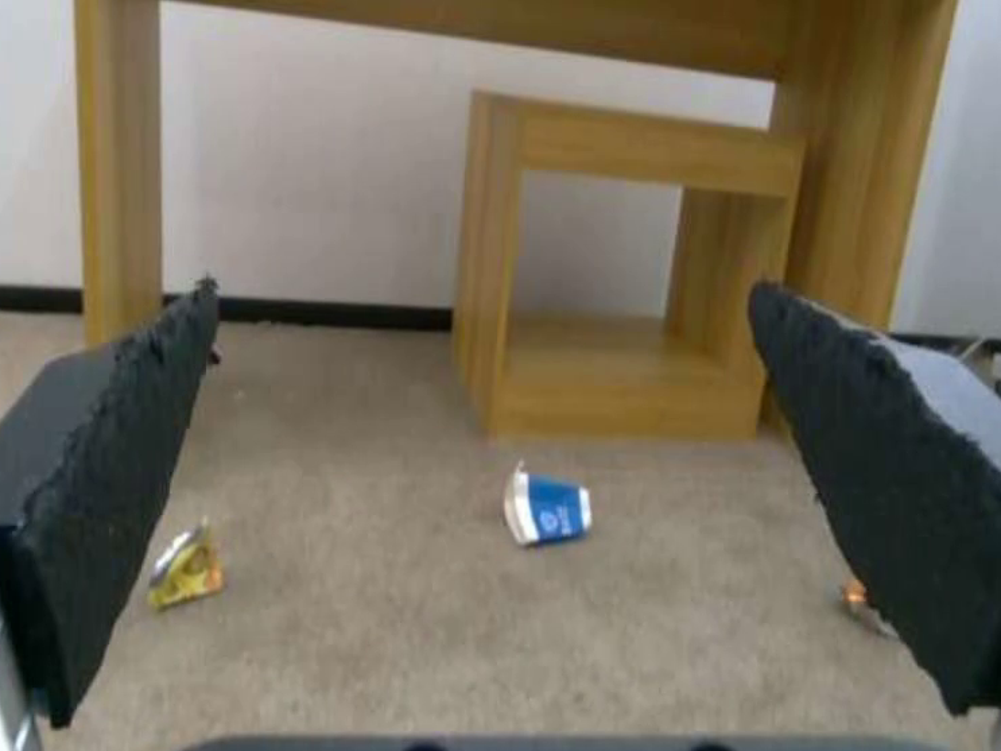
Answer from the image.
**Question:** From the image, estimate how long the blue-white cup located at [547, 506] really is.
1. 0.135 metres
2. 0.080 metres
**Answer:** 1.

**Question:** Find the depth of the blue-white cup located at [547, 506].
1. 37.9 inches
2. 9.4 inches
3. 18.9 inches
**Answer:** 1.

